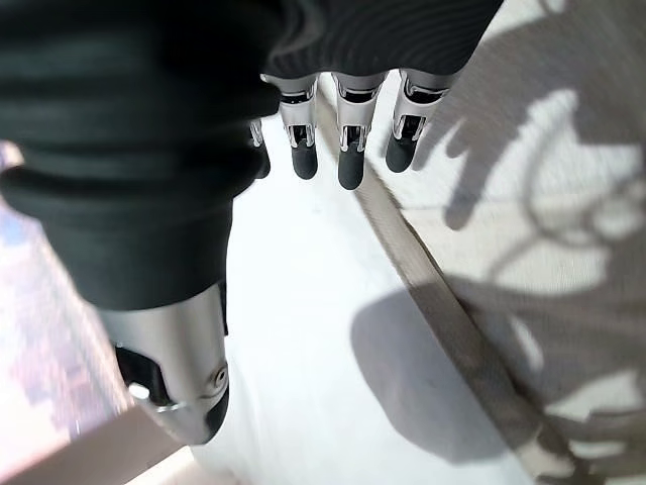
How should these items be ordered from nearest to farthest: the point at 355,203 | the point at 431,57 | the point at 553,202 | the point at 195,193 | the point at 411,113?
the point at 195,193 → the point at 431,57 → the point at 411,113 → the point at 553,202 → the point at 355,203

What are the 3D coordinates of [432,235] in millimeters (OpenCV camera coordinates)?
(97, -17, 248)

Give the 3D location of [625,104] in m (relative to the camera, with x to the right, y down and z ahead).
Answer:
(0.160, -0.077, 0.158)

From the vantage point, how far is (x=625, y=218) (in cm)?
17.3

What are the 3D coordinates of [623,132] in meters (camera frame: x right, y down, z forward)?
(0.163, -0.064, 0.163)

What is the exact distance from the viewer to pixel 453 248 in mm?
240

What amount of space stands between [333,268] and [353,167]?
0.452 ft

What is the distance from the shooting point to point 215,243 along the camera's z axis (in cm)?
6.5

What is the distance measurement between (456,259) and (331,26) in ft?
0.69

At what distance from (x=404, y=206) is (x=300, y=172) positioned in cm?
11.1

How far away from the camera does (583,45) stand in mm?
161

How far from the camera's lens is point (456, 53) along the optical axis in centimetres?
8.3

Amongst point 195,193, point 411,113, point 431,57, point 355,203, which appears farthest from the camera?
point 355,203

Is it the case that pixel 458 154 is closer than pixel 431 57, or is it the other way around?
pixel 431 57

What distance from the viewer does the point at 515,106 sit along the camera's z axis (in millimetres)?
188

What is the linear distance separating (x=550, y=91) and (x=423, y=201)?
9.6 centimetres

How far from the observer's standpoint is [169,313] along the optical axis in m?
0.06

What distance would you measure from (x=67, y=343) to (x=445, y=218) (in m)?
1.09

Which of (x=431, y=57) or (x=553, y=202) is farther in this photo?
(x=553, y=202)

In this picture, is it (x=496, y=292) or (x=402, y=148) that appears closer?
(x=402, y=148)

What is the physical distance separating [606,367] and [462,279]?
0.10 metres

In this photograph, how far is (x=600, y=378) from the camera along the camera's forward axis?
7.83 inches

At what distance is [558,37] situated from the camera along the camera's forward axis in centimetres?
16.6
